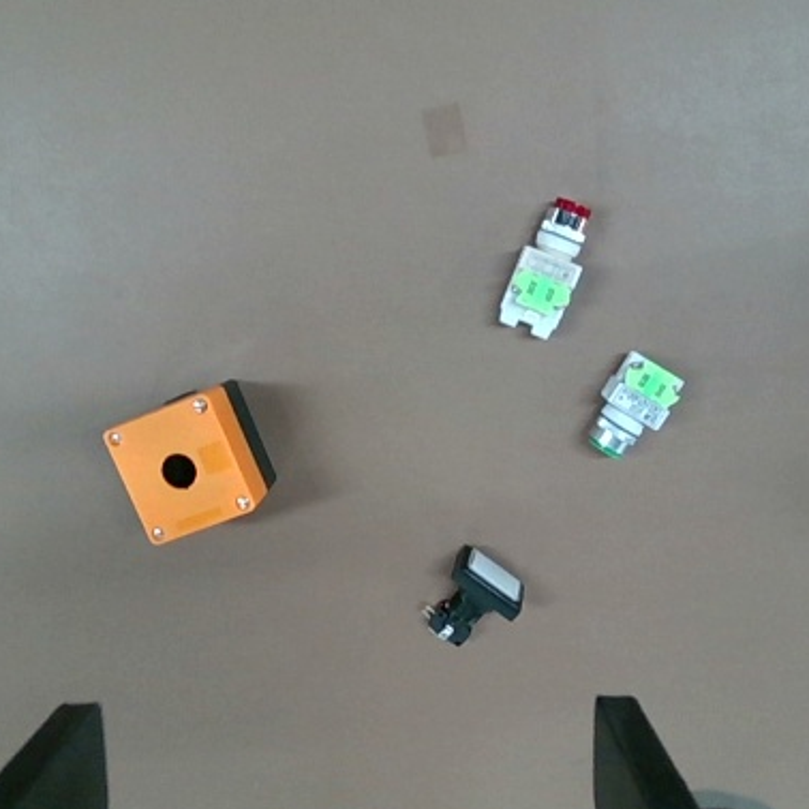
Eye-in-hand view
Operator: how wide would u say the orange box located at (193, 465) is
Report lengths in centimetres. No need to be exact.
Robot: 9cm
